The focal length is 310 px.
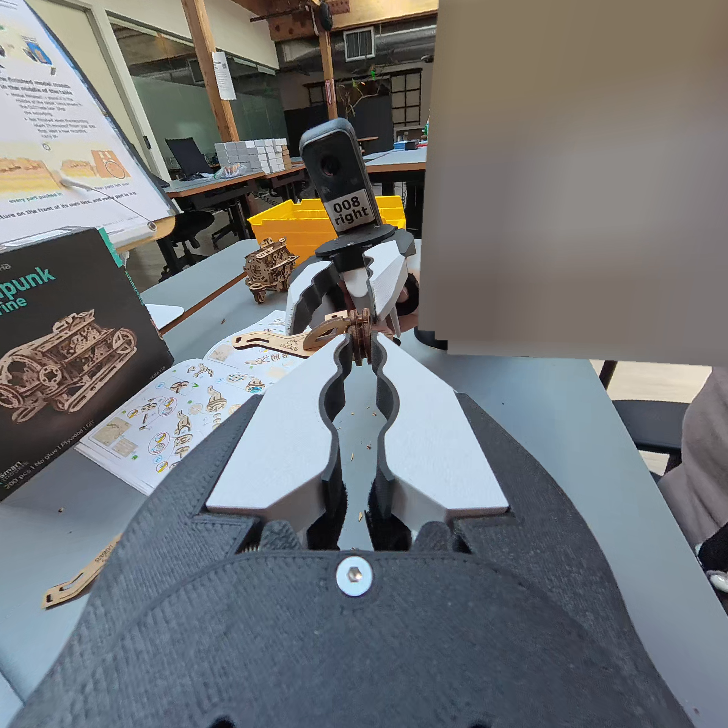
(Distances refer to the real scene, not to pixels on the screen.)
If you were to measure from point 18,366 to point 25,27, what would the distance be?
42.0cm

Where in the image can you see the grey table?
[512, 414]

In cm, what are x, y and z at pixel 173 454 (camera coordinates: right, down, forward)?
(-17.3, 8.2, 27.7)

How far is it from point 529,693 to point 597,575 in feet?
0.082

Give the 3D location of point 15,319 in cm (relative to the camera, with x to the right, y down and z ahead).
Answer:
(-28.0, -3.6, 24.6)

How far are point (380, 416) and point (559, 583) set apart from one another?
0.253 metres

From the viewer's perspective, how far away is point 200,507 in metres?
0.065

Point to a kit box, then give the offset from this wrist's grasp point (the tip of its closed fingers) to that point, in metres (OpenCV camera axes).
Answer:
[59,346], offset (-0.274, -0.001, 0.123)

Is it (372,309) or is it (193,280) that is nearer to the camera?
(372,309)

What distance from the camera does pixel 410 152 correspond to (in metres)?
2.223

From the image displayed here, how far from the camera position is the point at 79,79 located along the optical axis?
39.7 centimetres

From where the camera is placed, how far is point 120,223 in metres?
0.406

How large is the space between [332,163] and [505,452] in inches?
9.98

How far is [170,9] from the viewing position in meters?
4.343

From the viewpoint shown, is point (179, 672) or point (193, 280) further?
point (193, 280)

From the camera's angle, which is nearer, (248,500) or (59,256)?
(248,500)

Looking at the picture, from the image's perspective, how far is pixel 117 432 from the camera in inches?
11.91

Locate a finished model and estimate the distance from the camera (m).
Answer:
(270, 267), 0.504 m

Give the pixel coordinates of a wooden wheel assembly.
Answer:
(359, 323)

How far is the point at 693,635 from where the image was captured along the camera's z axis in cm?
16.4

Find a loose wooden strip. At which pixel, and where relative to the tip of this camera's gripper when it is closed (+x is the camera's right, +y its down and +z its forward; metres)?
[82,579], offset (-0.181, 0.153, 0.044)

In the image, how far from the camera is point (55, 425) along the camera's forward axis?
283 mm
